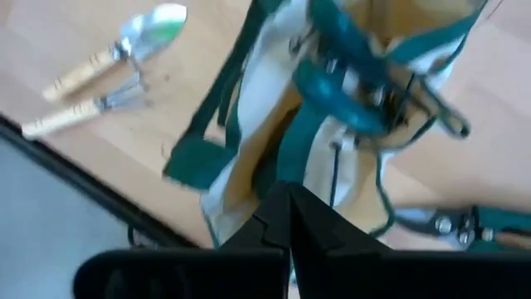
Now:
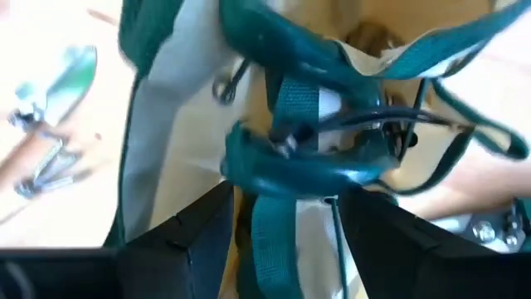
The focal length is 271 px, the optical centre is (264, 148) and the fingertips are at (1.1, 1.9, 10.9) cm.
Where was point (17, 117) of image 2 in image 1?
[115, 47]
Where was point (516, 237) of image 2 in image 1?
[467, 235]
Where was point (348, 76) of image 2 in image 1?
[366, 56]
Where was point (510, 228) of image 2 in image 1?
[464, 226]
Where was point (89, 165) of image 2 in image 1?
[153, 98]
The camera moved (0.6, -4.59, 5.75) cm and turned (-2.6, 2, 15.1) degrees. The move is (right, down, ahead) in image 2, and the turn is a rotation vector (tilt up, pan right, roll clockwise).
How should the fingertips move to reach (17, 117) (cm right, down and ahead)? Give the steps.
Same point in image 1: (115, 47)
Lens distortion: small
Corrected for the turn = (115, 47) rotated by (2.6, -2, -15.1) degrees = (76, 76)
Disparity in x = 76 - 17 = 59 px
Pixels from centre = 76 - 264 = -188 px
Depth = (focal length * move right - pixels from centre * move ahead) / disparity = (271 * 0.6 - (-188) * 5.75) / 59 = (162.6 - (-1081)) / 59 = 1243.6 / 59 = 21.1 cm
Right of the camera ~ -19.6 cm
Down from the camera ~ -2.4 cm
From the fingertips = (right, down, depth) - fingertips = (-19.6, -2.4, 21.1) - (1.1, 1.9, 10.9) = (-20.7, -4.3, 10.2) cm
Between the fingers? no
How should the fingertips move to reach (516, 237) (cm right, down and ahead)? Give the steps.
Same point in image 1: (467, 235)
Lens distortion: small
Corrected for the turn = (467, 235) rotated by (2.6, -2, -15.1) degrees = (464, 167)
Disparity in y = 167 - 237 = -70 px
Pixels from centre = 167 - 148 = 19 px
Depth = (focal length * move down - pixels from centre * move ahead) / disparity = (271 * (-4.59) - 19 * 5.75) / (-70) = (-1243.89 - 109.25) / (-70) = -1353.14 / (-70) = 19.3 cm
Right of the camera ~ 18.2 cm
Down from the camera ~ 6.4 cm
From the fingertips = (right, down, depth) - fingertips = (18.2, 6.4, 19.3) - (1.1, 1.9, 10.9) = (17.1, 4.5, 8.4) cm
Between the fingers? no
